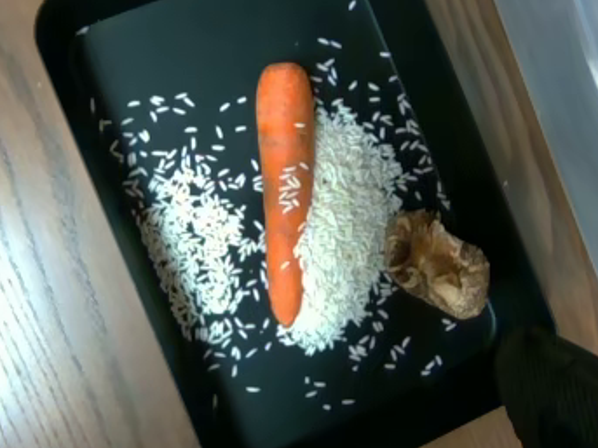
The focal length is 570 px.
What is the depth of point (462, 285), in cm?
29.7
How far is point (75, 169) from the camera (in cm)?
30.1
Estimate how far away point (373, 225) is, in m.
0.311
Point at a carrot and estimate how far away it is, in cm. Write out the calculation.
Pixel: (286, 103)
Opposite edges: (282, 63), (297, 313)
Apparent span = sqrt((297 - 282)^2 + (313 - 63)^2) = 250 px
True span: about 13.2 cm
Depth = focal length * true span / apparent span = 570 * 13.2 / 250 = 30.1 cm
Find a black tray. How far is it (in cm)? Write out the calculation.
Pixel: (166, 27)
Opposite edges: (128, 263), (473, 121)
Apparent span = sqrt((473 - 128)^2 + (263 - 121)^2) = 373 px
True span: about 19.6 cm
Depth = focal length * true span / apparent span = 570 * 19.6 / 373 = 30.0 cm
